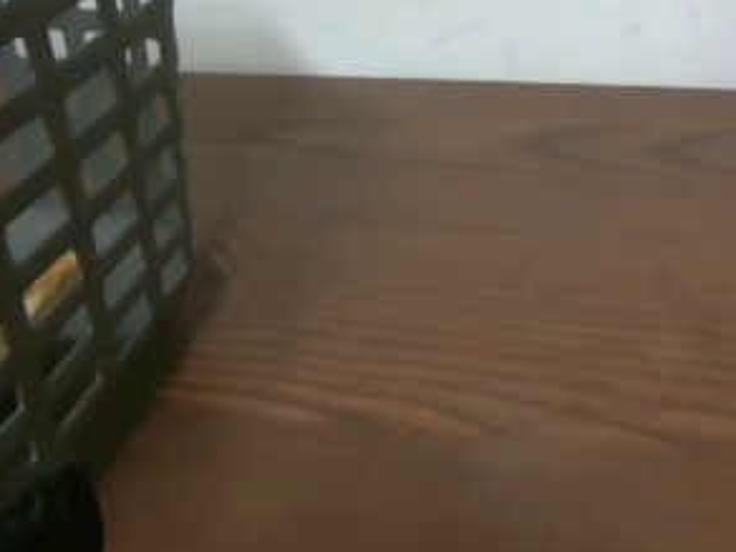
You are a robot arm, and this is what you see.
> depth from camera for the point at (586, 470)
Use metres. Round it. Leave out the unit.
0.30
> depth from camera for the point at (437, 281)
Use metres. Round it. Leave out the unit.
0.41
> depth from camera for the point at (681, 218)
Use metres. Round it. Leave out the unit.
0.43
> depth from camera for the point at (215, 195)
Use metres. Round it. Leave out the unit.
0.50
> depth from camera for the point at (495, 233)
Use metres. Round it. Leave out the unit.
0.43
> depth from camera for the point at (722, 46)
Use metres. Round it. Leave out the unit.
0.54
